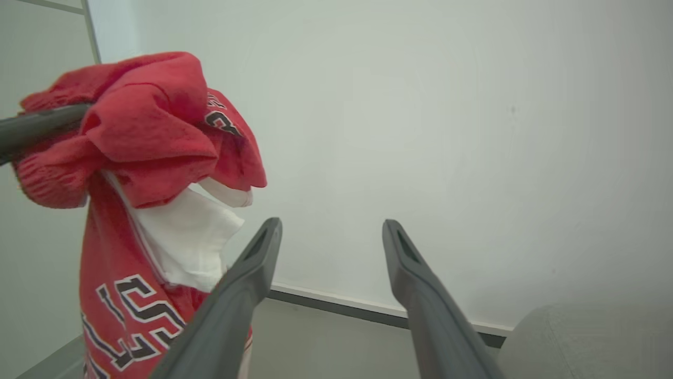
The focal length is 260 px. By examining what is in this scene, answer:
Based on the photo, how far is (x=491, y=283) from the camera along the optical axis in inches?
24.53

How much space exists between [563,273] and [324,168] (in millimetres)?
608

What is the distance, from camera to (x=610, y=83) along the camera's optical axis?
420 mm

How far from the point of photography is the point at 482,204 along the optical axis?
567 millimetres

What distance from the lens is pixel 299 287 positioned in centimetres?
85.5

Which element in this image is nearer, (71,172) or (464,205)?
(71,172)

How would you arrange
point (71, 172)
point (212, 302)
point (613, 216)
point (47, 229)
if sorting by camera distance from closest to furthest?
point (212, 302)
point (71, 172)
point (613, 216)
point (47, 229)

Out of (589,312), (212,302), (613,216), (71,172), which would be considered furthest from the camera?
(613,216)

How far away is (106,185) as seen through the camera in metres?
0.161

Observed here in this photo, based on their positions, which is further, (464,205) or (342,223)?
(342,223)

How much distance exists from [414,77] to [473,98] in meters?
0.126

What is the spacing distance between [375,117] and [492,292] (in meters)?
0.514

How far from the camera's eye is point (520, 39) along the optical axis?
446 mm

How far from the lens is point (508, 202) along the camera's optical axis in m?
0.548

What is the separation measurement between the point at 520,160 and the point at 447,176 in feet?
0.459

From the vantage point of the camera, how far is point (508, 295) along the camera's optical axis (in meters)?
0.619

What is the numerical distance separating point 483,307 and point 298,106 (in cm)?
69.4

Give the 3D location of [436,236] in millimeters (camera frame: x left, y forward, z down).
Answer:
(-247, 631, 68)

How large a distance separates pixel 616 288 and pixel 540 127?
1.309 ft

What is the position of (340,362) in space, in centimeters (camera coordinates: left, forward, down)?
(-1.1, 65.6, 39.5)

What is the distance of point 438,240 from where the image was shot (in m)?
0.632

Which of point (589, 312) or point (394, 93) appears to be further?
point (394, 93)

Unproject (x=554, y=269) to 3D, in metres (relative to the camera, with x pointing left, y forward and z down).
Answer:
(-0.490, 0.561, 0.136)
